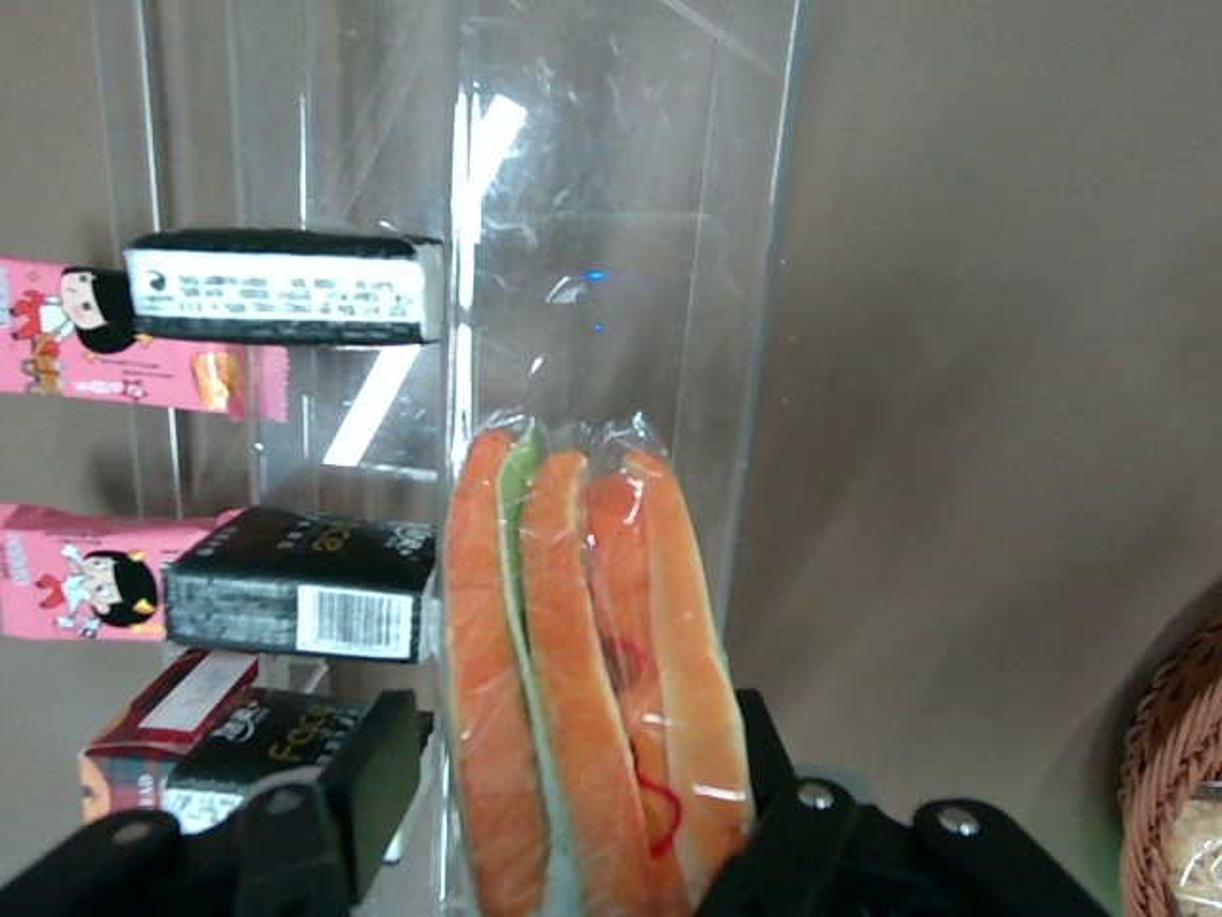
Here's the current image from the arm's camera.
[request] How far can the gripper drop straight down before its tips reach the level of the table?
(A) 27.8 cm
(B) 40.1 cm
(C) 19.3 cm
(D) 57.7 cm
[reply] (C)
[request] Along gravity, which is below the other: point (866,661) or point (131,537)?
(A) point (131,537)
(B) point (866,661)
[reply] (B)
